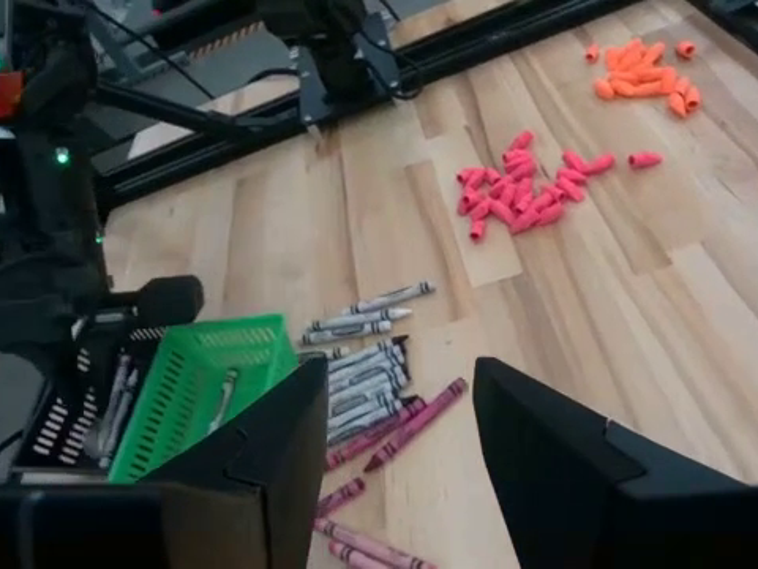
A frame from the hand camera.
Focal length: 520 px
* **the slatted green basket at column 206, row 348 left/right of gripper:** left
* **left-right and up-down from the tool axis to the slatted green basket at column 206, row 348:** 5 inches to the left, 6 inches down
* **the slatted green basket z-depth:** 17 inches
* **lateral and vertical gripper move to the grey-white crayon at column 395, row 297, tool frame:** 1 inch to the right, 4 inches down
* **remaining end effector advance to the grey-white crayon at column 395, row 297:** 12 inches
